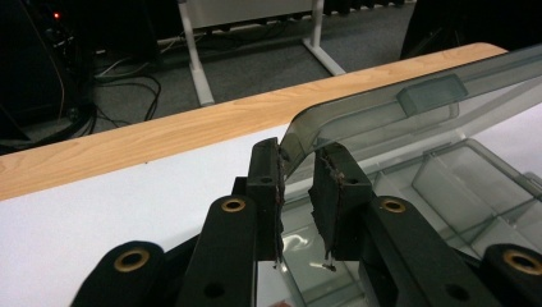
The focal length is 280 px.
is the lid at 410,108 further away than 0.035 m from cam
yep
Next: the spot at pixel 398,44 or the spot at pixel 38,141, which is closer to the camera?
spot at pixel 38,141
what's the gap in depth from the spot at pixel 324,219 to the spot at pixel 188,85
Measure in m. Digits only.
1.43
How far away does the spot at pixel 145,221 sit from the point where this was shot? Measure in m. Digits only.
0.23
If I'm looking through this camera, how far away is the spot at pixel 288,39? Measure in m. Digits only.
1.88
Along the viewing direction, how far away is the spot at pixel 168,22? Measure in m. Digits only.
1.75
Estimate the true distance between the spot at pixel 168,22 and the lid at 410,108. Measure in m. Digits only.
1.98
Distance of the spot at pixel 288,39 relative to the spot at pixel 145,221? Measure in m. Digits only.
1.86
